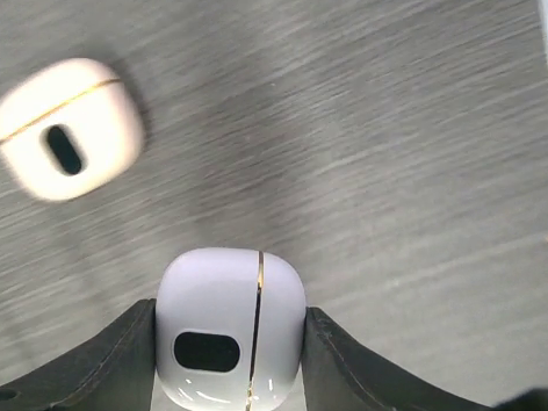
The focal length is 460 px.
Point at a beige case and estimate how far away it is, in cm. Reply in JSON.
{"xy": [77, 96], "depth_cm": 15.7}
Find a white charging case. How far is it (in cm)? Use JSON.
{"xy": [229, 303], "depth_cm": 12.6}
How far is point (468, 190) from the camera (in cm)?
17.8
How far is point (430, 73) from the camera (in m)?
0.165
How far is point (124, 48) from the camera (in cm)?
17.1
